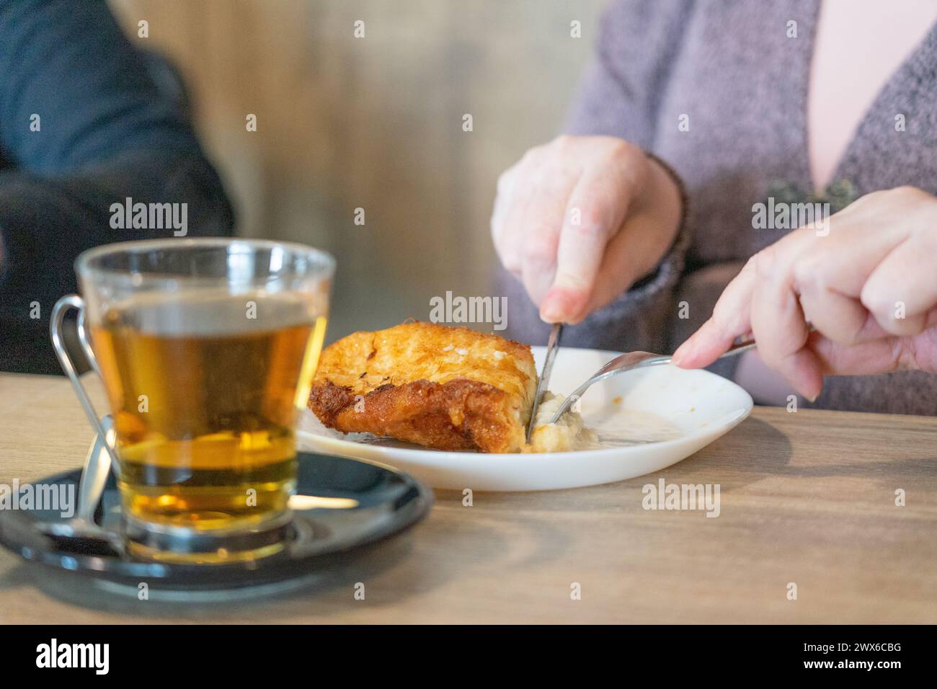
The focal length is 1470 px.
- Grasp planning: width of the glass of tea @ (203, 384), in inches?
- Looks like 3.1 inches.
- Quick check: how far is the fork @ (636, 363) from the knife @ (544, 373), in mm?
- Best guess: 49 millimetres.
